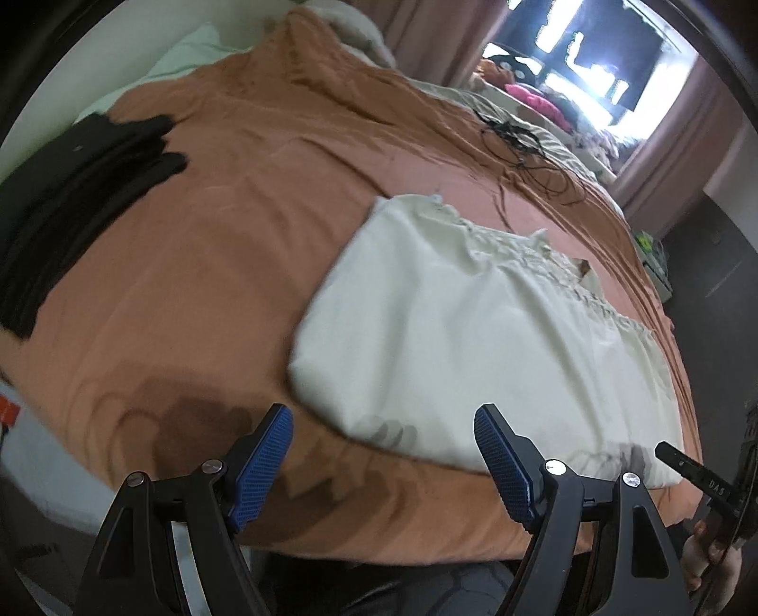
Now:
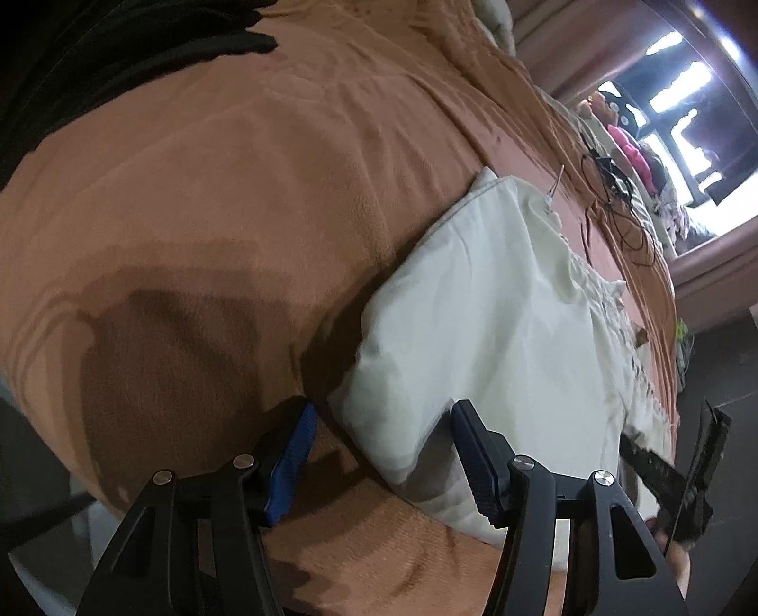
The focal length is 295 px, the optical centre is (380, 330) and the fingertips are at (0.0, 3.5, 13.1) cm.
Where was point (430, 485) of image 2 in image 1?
[382, 439]
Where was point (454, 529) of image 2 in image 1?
[418, 460]
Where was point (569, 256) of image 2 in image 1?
[473, 234]
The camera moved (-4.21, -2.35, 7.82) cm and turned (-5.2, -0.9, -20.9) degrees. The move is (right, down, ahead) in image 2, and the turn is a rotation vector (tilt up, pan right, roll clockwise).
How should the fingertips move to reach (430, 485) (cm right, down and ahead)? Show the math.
In image 1: (382, 439)
Lens distortion: too large to triangulate
Estimated depth ≈ 11.3 cm
Right of the camera ≈ 2.2 cm
Down from the camera ≈ 6.7 cm
Offset = (right, down, depth) − fingertips = (2.2, 6.7, 11.3) − (0.0, 3.5, 13.1) = (2.2, 3.2, -1.8) cm
Would the fingertips close on that exact spot? no
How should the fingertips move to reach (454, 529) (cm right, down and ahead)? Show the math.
In image 1: (418, 460)
Lens distortion: too large to triangulate
Estimated depth ≈ 11.7 cm
Right of the camera ≈ 3.6 cm
Down from the camera ≈ 9.7 cm
Offset = (right, down, depth) − fingertips = (3.6, 9.7, 11.7) − (0.0, 3.5, 13.1) = (3.6, 6.2, -1.4) cm
Would the fingertips close on that exact spot? no
